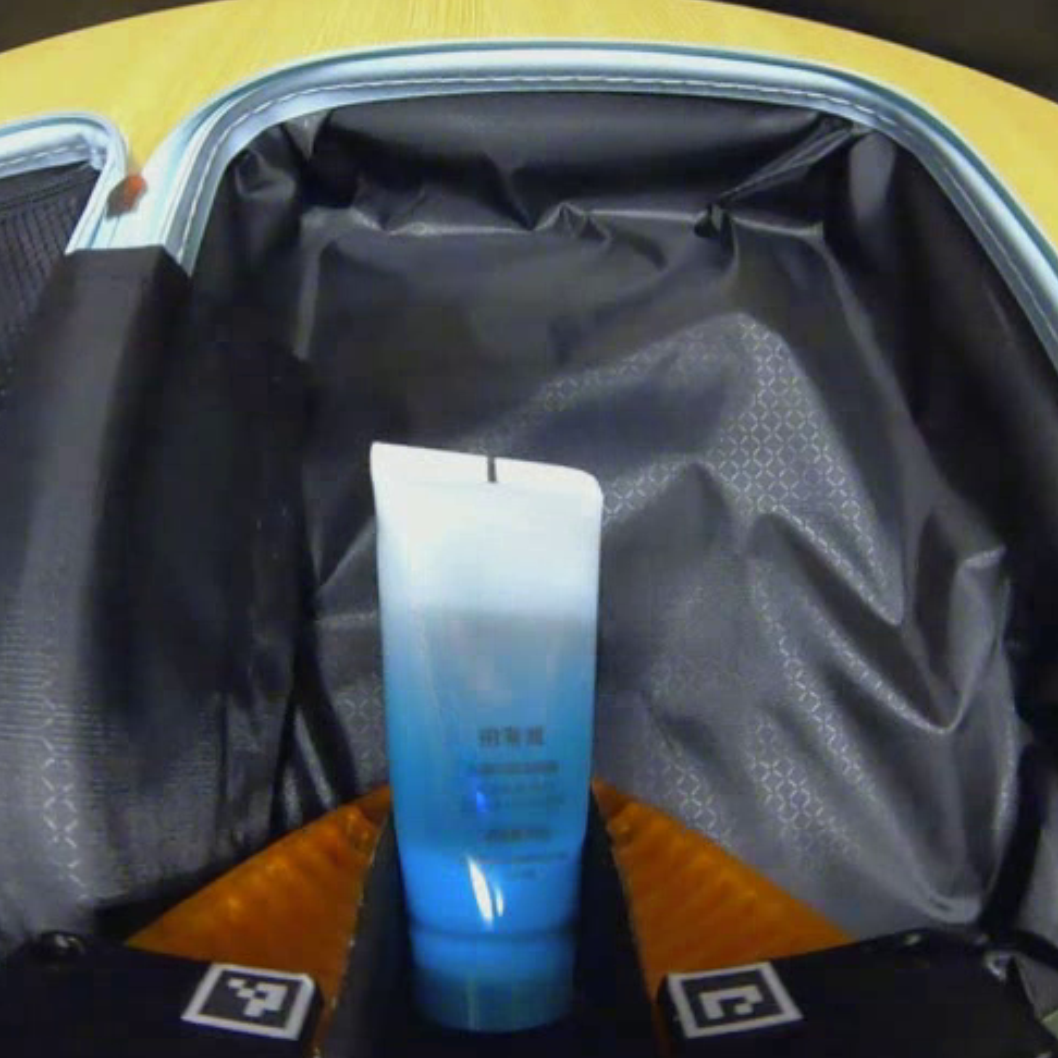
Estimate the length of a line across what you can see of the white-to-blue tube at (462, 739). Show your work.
Real span ~ 3.2 cm
Endpoints: (388, 739), (593, 739)
Span in pixels = 593 - 388 = 205 px
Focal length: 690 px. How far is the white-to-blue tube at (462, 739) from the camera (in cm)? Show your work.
Depth = focal length * real span / span in pixels = 690 * 3.2 / 205 = 10.8 cm
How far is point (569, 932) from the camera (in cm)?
9.6
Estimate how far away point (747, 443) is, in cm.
18.0
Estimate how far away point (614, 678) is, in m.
0.156
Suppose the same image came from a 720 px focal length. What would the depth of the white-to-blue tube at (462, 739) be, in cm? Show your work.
Depth = focal length * real span / span in pixels = 720 * 3.2 / 205 = 11.2 cm
